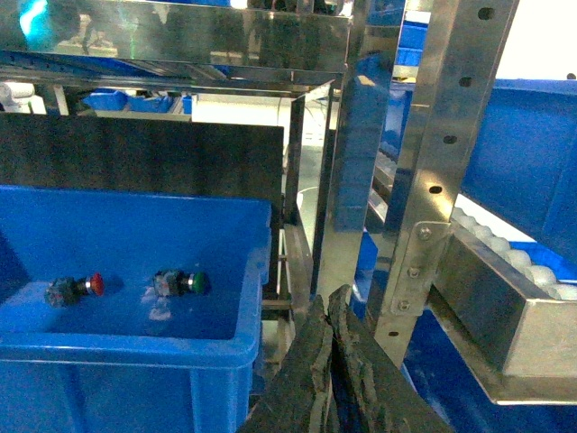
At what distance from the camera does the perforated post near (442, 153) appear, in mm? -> 335
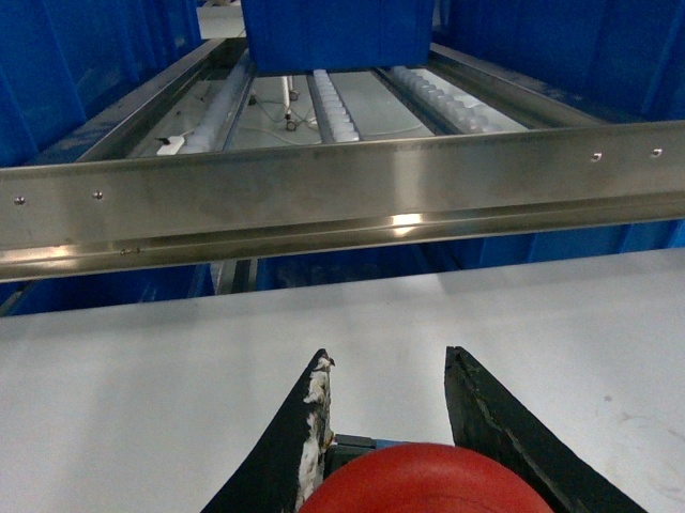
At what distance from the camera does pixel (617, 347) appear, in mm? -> 410
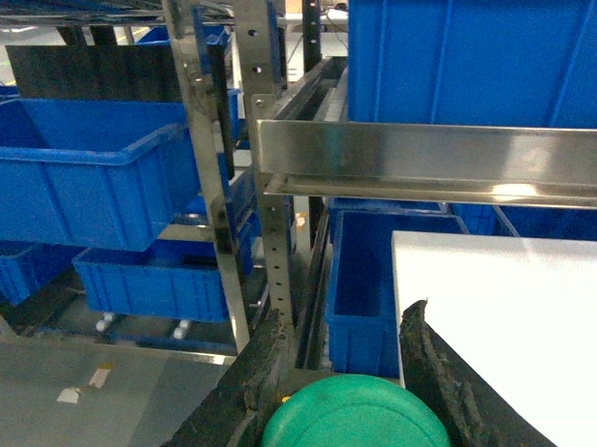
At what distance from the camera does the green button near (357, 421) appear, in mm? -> 68
